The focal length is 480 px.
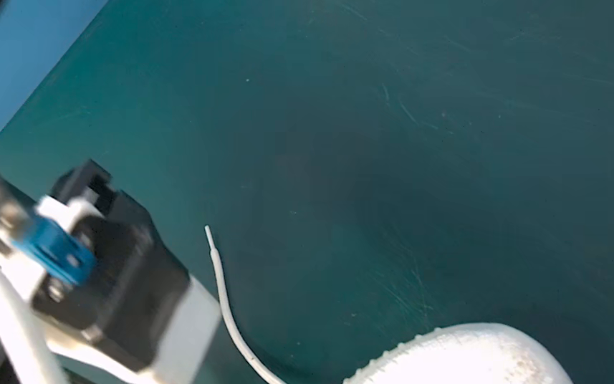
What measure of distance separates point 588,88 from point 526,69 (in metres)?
0.030

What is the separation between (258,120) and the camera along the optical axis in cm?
36.1

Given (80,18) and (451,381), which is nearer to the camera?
(451,381)

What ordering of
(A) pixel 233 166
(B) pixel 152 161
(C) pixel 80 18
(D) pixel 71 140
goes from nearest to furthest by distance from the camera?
(A) pixel 233 166
(B) pixel 152 161
(D) pixel 71 140
(C) pixel 80 18

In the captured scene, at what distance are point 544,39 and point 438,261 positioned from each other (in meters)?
0.130

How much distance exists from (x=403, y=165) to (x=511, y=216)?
6.1cm

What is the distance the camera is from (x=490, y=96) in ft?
0.992

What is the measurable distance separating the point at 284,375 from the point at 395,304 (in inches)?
2.67

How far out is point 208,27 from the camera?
0.440 meters

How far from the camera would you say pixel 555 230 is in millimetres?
257

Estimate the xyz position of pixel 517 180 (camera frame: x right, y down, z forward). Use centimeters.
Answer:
(9.8, -0.4, 27.4)

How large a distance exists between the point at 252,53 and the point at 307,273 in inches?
7.48

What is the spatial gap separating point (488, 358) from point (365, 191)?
0.116 metres

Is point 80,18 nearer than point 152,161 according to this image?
No

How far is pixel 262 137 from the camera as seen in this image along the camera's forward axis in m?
0.351

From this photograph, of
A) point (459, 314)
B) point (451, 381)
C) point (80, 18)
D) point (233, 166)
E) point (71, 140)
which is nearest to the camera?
point (451, 381)

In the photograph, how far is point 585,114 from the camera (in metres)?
0.280

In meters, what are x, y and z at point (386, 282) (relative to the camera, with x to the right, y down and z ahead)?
(0.038, 0.045, 0.270)

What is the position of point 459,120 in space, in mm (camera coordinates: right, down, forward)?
(78, -35, 302)

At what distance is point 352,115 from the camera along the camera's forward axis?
332 millimetres

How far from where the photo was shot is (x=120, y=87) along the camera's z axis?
1.492 feet

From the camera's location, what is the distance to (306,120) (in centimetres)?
34.4
